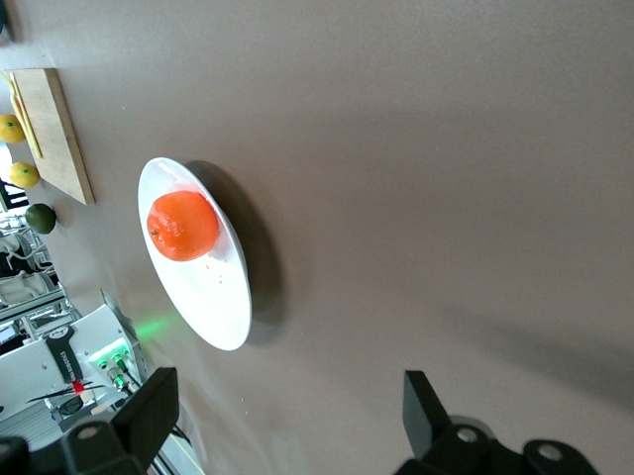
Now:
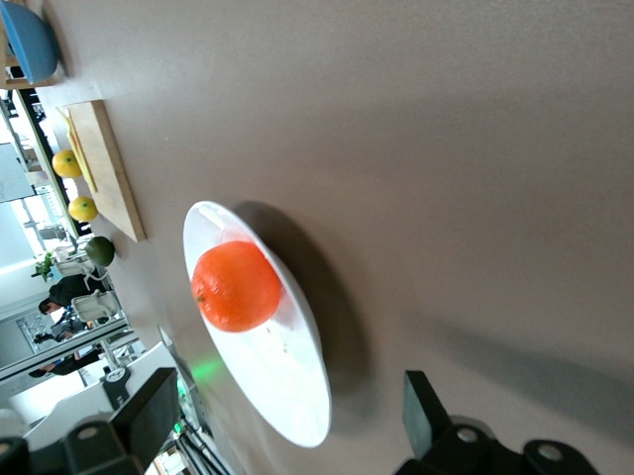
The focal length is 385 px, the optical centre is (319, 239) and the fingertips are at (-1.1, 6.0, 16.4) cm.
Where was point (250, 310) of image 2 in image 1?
[193, 242]
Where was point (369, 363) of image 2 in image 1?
[279, 280]
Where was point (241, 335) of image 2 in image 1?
[185, 265]
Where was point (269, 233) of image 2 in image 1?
[213, 186]
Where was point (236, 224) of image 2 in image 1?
[187, 176]
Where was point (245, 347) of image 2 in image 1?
[188, 281]
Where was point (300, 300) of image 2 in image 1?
[233, 236]
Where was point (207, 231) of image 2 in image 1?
[161, 183]
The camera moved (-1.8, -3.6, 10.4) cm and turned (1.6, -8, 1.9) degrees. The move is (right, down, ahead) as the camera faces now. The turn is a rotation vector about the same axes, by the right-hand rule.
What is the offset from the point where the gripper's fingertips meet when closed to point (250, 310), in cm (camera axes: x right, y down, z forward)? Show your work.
Same point in image 1: (193, 242)
Lens distortion: small
Corrected for the turn = (193, 242) rotated by (-1.6, 8, -1.9) degrees = (251, 256)
Disparity in y = 256 − 310 = -54 px
Pixels from centre = 256 − 239 = 17 px
Depth = (focal length × move down − pixels from centre × move ahead) / disparity = (385 × (-3.6) − 17 × 10.4) / (-54) = (-1386 − 176.8) / (-54) = -1562.8 / (-54) = 28.9 cm
Right of the camera = (x − centre x) × depth / focal length = (250 − 319) × 28.9 / 385 = -5.2 cm
Down from the camera = (y − centre y) × depth / focal length = (310 − 239) × 28.9 / 385 = 5.3 cm
From the fingertips = (right, down, depth) − fingertips = (-5.2, 5.3, 28.9) − (-1.1, 6.0, 16.4) = (-4.1, -0.7, 12.5) cm
Between the fingers? no
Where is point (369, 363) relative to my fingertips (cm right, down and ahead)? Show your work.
Same point in image 1: (279, 280)
Lens distortion: small
Corrected for the turn = (279, 280) rotated by (-1.6, 8, -1.9) degrees = (334, 291)
Disparity in y = 291 − 363 = -72 px
Pixels from centre = 291 − 239 = 52 px
Depth = (focal length × move down − pixels from centre × move ahead) / disparity = (385 × (-3.6) − 52 × 10.4) / (-72) = (-1386 − 540.8) / (-72) = -1926.8 / (-72) = 26.8 cm
Right of the camera = (x − centre x) × depth / focal length = (369 − 319) × 26.8 / 385 = 3.5 cm
Down from the camera = (y − centre y) × depth / focal length = (363 − 239) × 26.8 / 385 = 8.6 cm
From the fingertips = (right, down, depth) − fingertips = (3.5, 8.6, 26.8) − (-1.1, 6.0, 16.4) = (4.6, 2.6, 10.4) cm
Between the fingers? no
